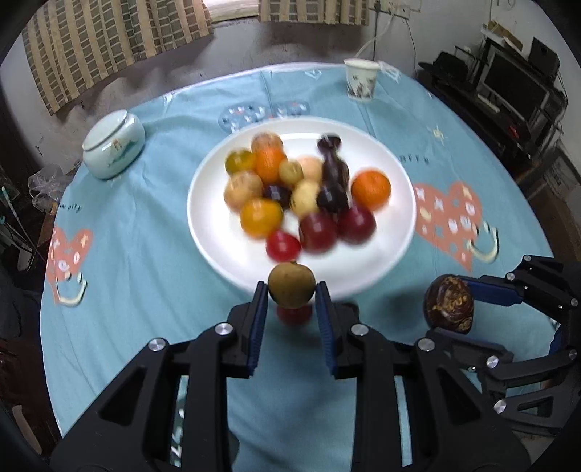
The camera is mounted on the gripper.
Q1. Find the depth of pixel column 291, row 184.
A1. About 22.3 centimeters

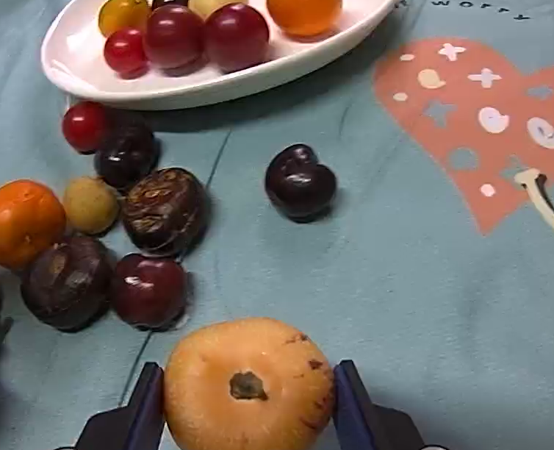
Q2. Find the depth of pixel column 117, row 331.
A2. About 18.2 centimeters

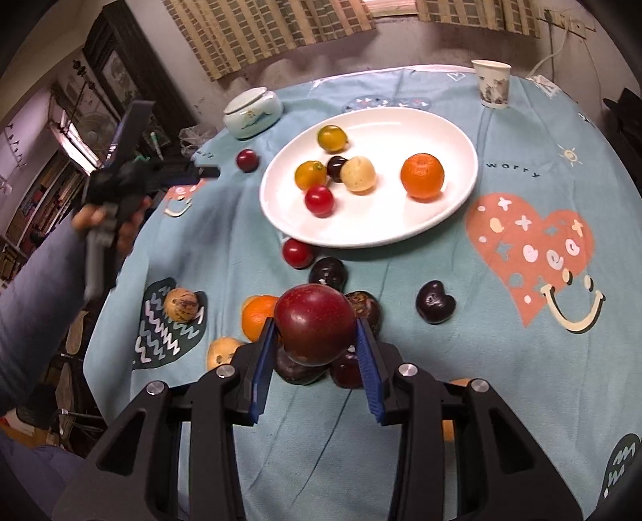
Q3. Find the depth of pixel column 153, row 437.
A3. About 4.2 centimeters

